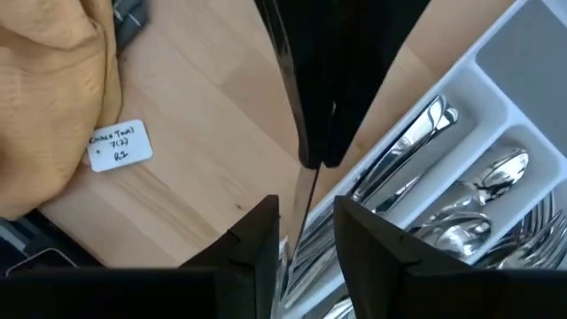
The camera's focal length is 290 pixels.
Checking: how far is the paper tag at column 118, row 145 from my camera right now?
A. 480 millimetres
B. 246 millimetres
B
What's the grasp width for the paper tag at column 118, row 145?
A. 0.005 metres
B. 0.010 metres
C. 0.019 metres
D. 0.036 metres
D
